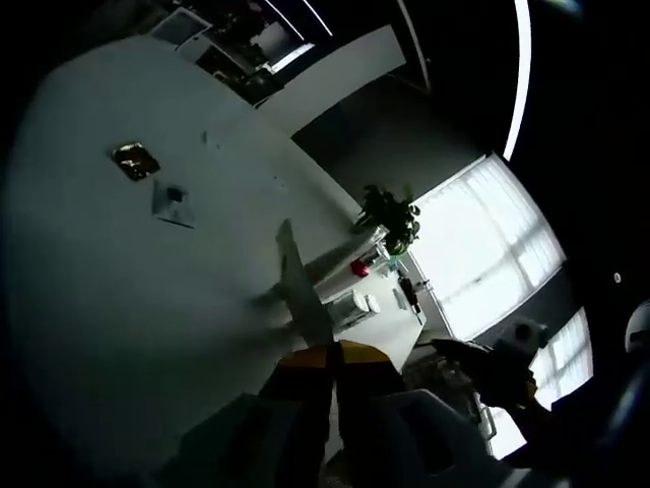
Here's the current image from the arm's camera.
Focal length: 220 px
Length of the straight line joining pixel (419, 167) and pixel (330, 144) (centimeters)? roughly 146.6 centimeters
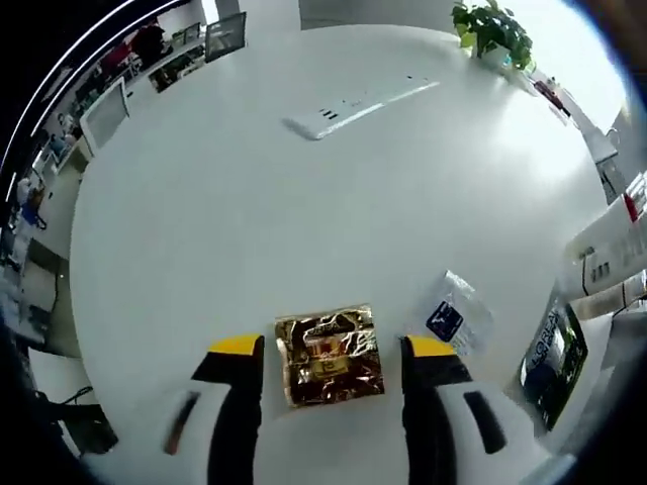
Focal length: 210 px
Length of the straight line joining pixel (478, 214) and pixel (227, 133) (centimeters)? roughly 28.0 centimeters
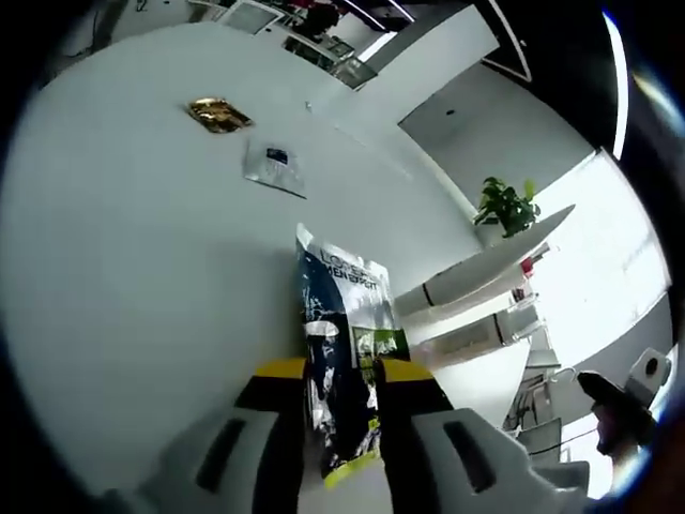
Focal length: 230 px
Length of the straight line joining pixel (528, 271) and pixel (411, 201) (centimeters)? roughly 25.8 centimeters
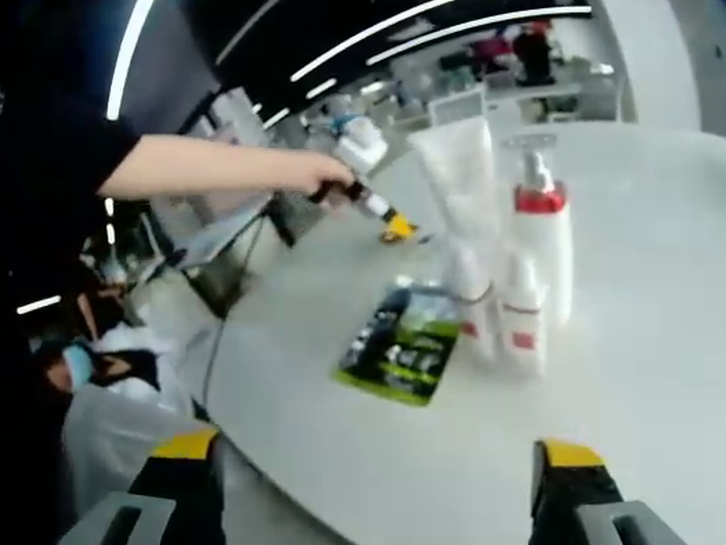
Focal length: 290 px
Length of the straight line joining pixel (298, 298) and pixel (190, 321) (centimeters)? roughly 134.6 centimeters
